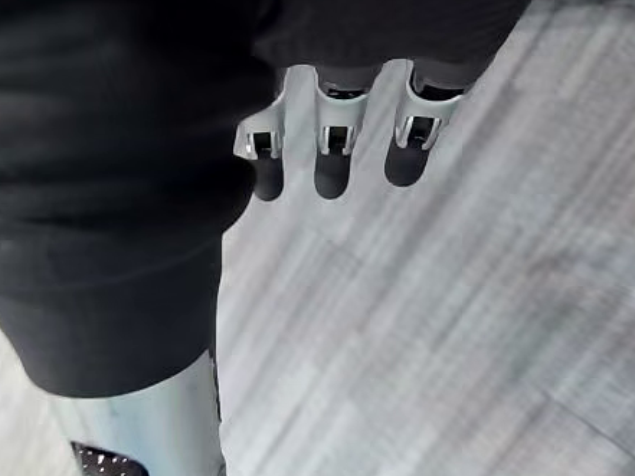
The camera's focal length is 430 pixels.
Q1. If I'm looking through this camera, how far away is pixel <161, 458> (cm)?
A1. roughly 6.3 cm

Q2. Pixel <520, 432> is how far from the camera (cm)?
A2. roughly 53.6 cm

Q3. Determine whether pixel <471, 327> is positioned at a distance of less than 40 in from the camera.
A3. yes

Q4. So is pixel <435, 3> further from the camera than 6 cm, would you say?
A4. yes

